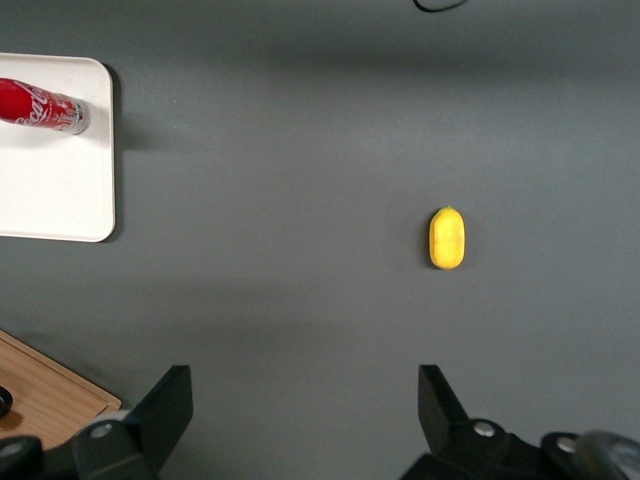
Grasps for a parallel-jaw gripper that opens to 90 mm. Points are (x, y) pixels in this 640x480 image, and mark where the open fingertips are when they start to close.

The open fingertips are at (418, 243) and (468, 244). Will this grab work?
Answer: Yes

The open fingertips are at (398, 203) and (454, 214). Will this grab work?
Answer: No

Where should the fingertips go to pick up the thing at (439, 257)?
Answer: [[421, 237], [466, 236]]

